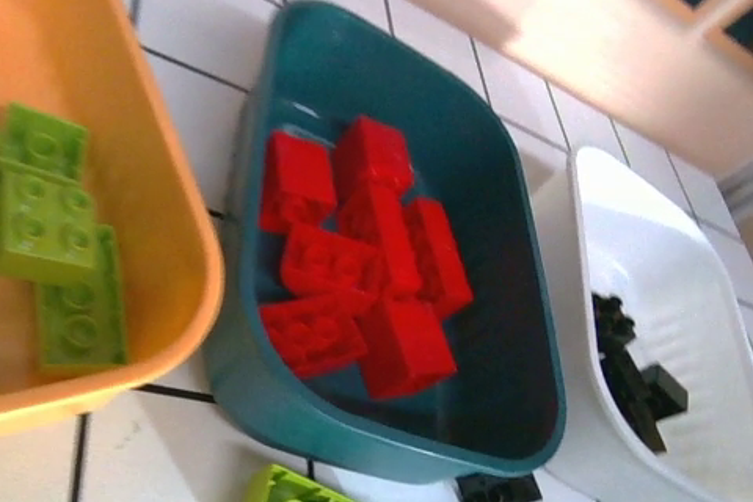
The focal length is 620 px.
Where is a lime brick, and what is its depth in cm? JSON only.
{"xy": [80, 316], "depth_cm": 23.4}
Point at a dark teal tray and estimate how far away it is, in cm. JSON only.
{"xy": [493, 421], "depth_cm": 29.9}
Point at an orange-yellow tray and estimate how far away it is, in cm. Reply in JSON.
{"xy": [46, 40], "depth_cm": 28.4}
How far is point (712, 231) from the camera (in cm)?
65.9
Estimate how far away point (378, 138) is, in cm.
35.1
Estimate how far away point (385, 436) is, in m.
0.216
